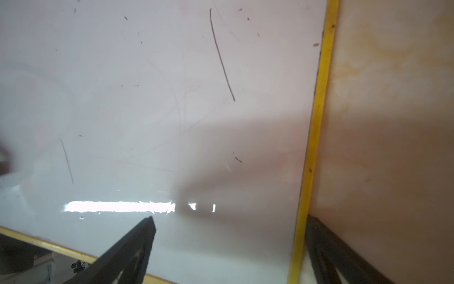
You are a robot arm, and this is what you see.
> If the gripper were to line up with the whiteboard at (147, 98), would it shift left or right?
left
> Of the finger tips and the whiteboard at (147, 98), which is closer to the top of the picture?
the whiteboard at (147, 98)
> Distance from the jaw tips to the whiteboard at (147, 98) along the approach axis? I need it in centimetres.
5.5
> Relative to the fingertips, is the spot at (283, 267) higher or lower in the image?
lower
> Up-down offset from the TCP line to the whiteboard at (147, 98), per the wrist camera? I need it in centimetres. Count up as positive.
+6.0
